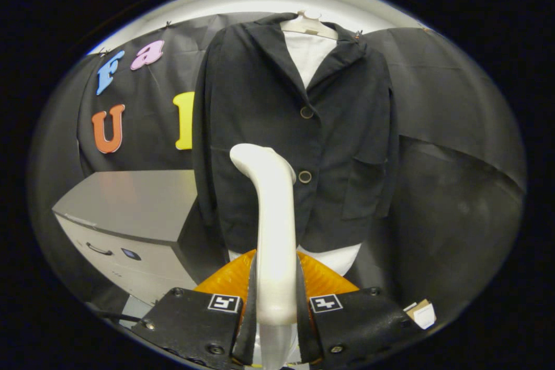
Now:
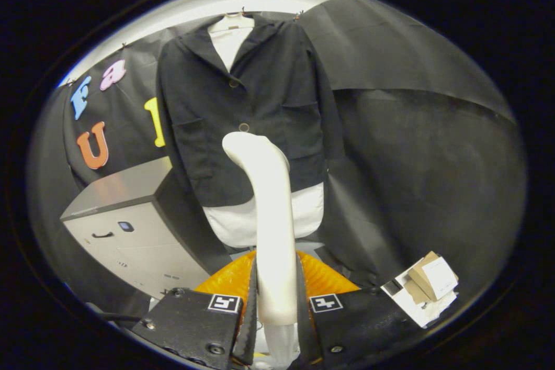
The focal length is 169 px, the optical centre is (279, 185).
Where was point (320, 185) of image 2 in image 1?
[359, 244]
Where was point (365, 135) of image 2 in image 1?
[404, 186]
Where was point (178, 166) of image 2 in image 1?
[207, 199]
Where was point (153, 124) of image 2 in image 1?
[178, 122]
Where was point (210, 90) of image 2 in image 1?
[273, 113]
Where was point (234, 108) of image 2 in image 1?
[297, 146]
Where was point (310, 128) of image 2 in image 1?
[372, 189]
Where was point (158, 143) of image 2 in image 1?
[179, 145]
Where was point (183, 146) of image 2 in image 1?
[221, 179]
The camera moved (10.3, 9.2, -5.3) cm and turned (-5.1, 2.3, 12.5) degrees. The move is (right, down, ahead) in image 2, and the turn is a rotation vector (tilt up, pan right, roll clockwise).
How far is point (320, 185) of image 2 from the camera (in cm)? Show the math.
Match in image 1: (359, 244)
Lens distortion: too large to triangulate
Depth: about 44.0 cm
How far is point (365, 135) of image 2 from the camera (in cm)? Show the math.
Match in image 1: (404, 186)
Lens distortion: too large to triangulate
Depth: about 60.7 cm
